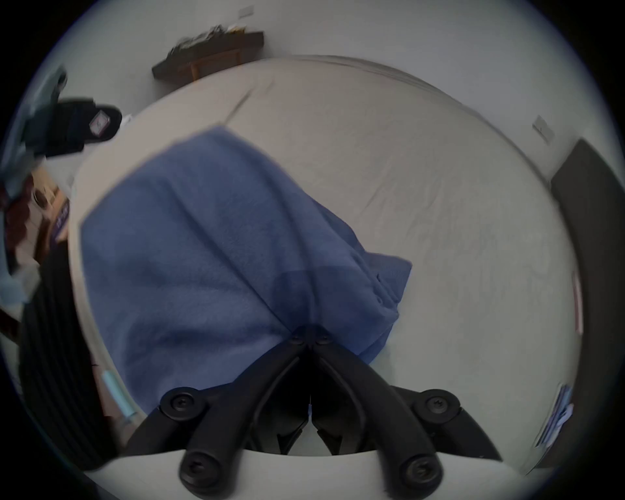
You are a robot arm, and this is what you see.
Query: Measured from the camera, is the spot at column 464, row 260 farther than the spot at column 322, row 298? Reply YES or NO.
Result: YES
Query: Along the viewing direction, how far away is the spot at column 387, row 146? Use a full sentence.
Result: The distance from the camera to the spot at column 387, row 146 comes out to 20.0 cm.
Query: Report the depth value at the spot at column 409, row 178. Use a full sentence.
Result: The distance between the lens and the spot at column 409, row 178 is 17.6 cm.
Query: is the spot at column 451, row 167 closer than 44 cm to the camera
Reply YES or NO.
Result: YES
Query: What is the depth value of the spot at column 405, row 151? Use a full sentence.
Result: The spot at column 405, row 151 appears at a camera distance of 19.8 cm.
